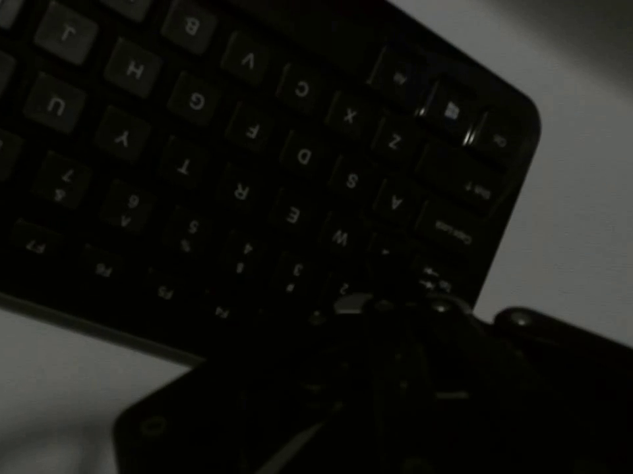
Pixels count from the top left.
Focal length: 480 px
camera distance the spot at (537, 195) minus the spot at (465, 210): 0.031 meters
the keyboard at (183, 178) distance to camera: 0.146 meters
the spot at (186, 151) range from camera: 0.146 meters
